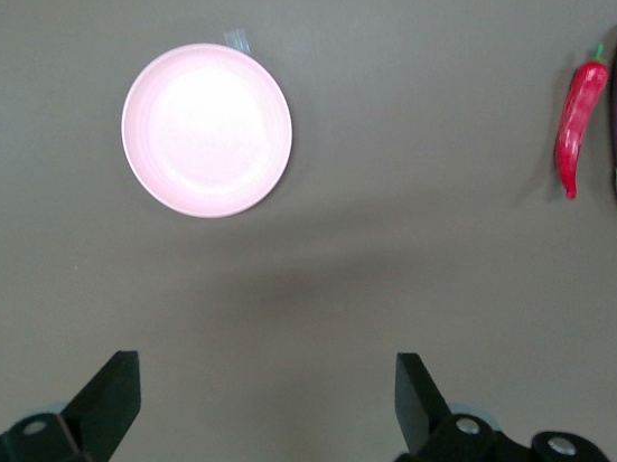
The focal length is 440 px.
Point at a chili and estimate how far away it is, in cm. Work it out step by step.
Location: (579, 133)
Opposite edges: (561, 182), (594, 59)
Apparent size = sqrt((594 - 561)**2 + (182 - 59)**2) = 127 px
True size ~ 14.2 cm
Depth = focal length * true size / apparent size = 440 * 14.2 / 127 = 49.2 cm
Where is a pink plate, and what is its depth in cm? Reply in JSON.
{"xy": [206, 129], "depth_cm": 51.5}
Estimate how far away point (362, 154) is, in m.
0.527
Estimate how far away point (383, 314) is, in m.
0.560
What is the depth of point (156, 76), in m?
0.496
